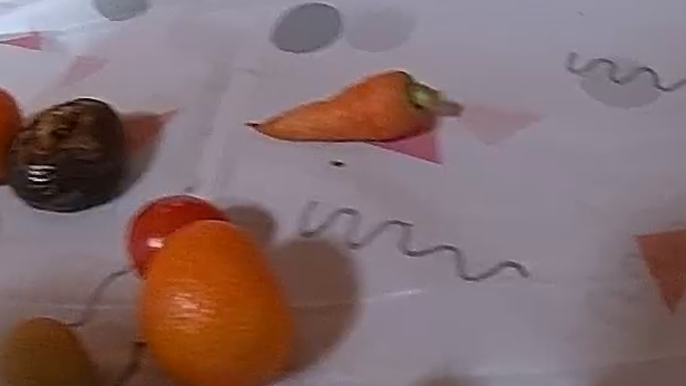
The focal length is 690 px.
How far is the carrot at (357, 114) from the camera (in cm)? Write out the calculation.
Actual size ≈ 5.6 cm
Edge pixels: (277, 139), (438, 91)
Apparent size = √((438 − 277)² + (139 − 91)²) = 168 px
Distance = focal length × actual size ÷ apparent size = 690 × 5.6 ÷ 168 = 23.0 cm
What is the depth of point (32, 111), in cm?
24.6
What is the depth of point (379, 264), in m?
0.186
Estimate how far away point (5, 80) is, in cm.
26.0
